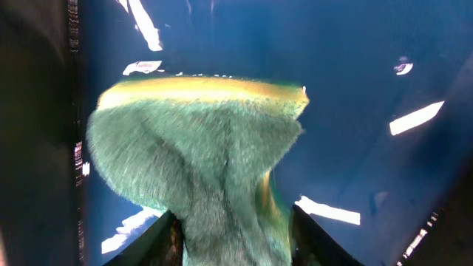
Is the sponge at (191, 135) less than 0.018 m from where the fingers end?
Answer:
no
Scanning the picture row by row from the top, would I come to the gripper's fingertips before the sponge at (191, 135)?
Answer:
no
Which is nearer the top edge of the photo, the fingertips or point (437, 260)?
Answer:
the fingertips
